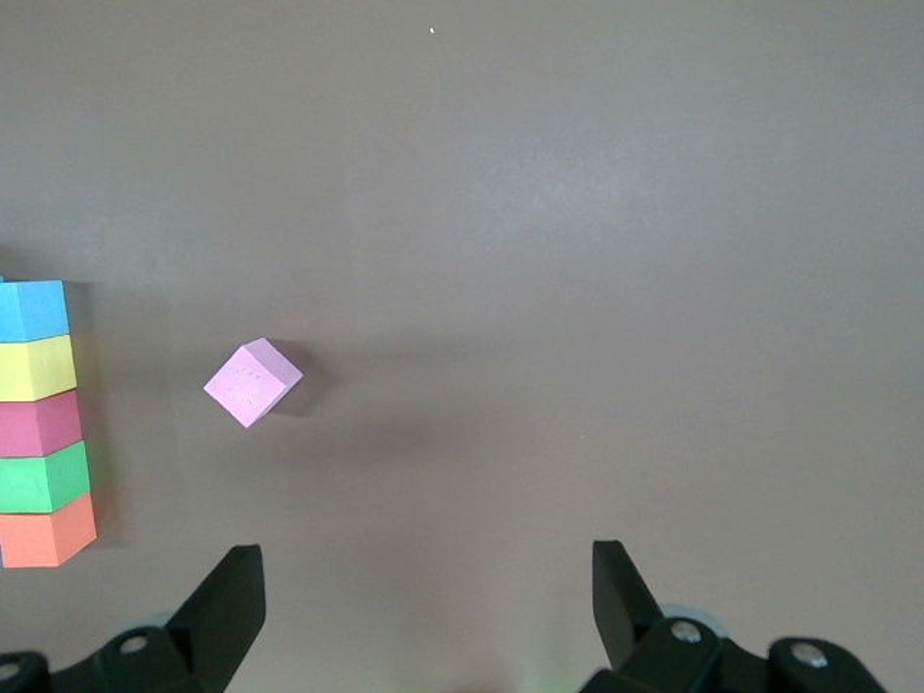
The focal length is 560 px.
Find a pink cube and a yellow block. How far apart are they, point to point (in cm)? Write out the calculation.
Pink cube: pixel (257, 376), depth ≈ 55.8 cm
Yellow block: pixel (36, 368), depth ≈ 57.1 cm
Gap across the image ≈ 23.5 cm
Depth gap = 57.1 − 55.8 = 1.3 cm
Distance = √(gap across the image² + depth gap²) = √(23.5² + 1.3²) = 23.5 cm
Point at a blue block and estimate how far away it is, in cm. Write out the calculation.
Position in the image: (33, 311)
Edge pixels: (34, 282), (34, 340)
Size in the image = 340 − 282 = 58 px
True size ≈ 6.0 cm
Distance from the camera = focal length × true size ÷ size in the image = 560 × 6.0 ÷ 58 = 57.9 cm
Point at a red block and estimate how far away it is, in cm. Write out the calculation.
Position in the image: (36, 429)
Edge pixels: (34, 402), (43, 455)
Size in the image = √((43 − 34)² + (455 − 402)²) = 54 px
True size ≈ 5.6 cm
Distance from the camera = focal length × true size ÷ size in the image = 560 × 5.6 ÷ 54 = 58.1 cm
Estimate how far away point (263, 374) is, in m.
0.557
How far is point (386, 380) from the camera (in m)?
0.617
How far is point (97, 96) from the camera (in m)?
0.574
